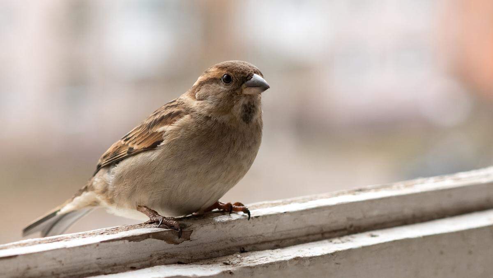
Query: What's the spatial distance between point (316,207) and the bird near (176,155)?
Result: 6.8 cm
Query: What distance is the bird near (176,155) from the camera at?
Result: 33.2 cm
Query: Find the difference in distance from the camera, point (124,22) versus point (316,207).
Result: 12.2 cm
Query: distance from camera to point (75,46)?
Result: 46.4 cm
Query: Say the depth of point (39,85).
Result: 45.3 cm
